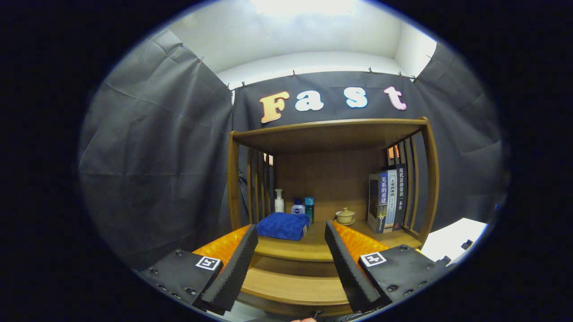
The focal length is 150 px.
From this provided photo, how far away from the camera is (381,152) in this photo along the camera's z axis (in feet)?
2.240

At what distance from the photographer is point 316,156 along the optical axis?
77.5 centimetres
